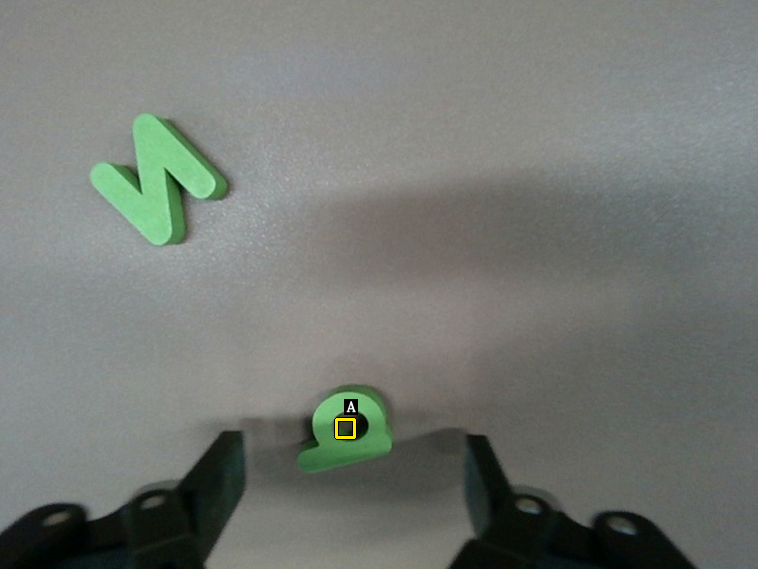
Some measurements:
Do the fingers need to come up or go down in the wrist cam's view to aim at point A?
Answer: up
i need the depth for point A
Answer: around 15.6 cm
